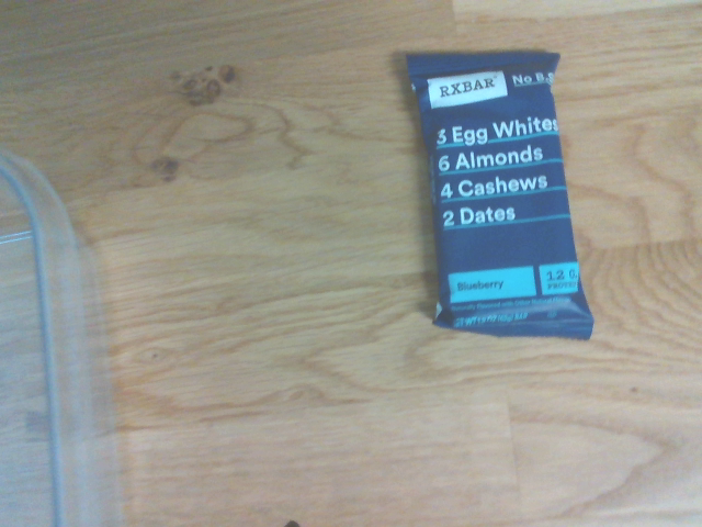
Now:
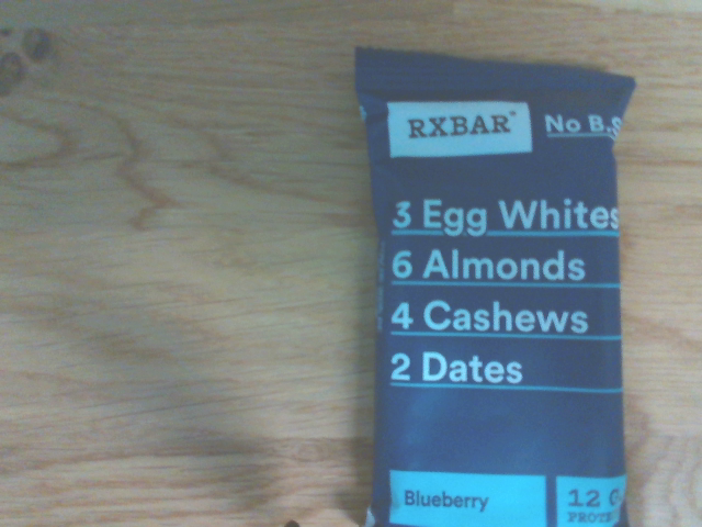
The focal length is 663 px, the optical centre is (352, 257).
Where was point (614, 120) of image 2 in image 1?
[549, 74]
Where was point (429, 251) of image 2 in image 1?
[458, 155]
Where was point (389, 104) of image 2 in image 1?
[428, 80]
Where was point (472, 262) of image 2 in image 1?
[481, 158]
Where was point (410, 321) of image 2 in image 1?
[451, 193]
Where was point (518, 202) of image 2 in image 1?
[503, 122]
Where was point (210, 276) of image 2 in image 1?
[334, 190]
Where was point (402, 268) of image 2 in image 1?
[444, 165]
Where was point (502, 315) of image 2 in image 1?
[501, 184]
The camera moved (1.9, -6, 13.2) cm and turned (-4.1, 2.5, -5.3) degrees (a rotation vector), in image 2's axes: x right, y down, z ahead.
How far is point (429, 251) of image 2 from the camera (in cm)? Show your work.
Same point in image 1: (458, 155)
Lens distortion: small
Corrected for the turn = (458, 155) rotated by (4.1, -2.5, 5.3) degrees = (441, 116)
Parallax in y = 116 - 251 = -135 px
Pixels from centre = 116 - 257 = -141 px
Depth = (focal length * move down - pixels from centre * move ahead) / parallax = (663 * (-6) - (-141) * 13.2) / (-135) = (-3978 - (-1861.2)) / (-135) = -2116.8 / (-135) = 15.7 cm
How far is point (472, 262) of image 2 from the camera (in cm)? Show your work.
Same point in image 1: (481, 158)
Lens distortion: small
Corrected for the turn = (481, 158) rotated by (4.1, -2.5, 5.3) degrees = (463, 121)
Parallax in y = 121 - 262 = -141 px
Pixels from centre = 121 - 257 = -136 px
Depth = (focal length * move down - pixels from centre * move ahead) / parallax = (663 * (-6) - (-136) * 13.2) / (-141) = (-3978 - (-1795.2)) / (-141) = -2182.8 / (-141) = 15.5 cm
